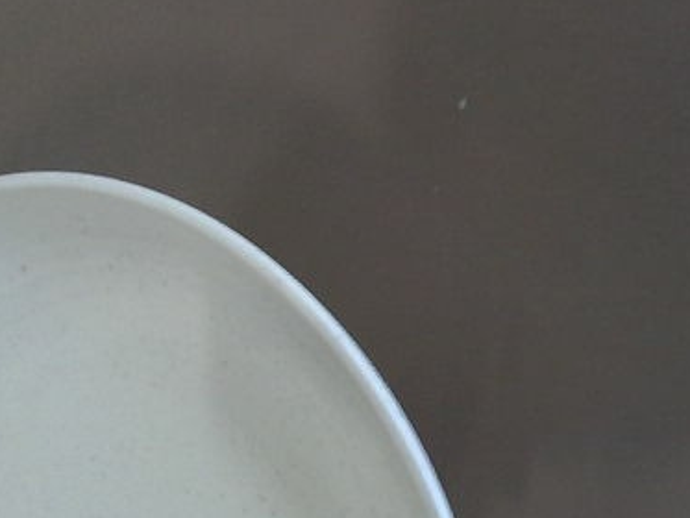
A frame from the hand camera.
[INFO] the point at (187, 95) vs the point at (147, 250) closest: the point at (147, 250)
[INFO] sensor-to-point at (566, 30) distance: 19.3 centimeters
[INFO] camera range to the point at (409, 348): 22.0 centimeters
[INFO] sensor-to-point at (235, 330) distance: 19.5 centimeters
[INFO] the point at (624, 285) z-depth: 19.2 centimeters
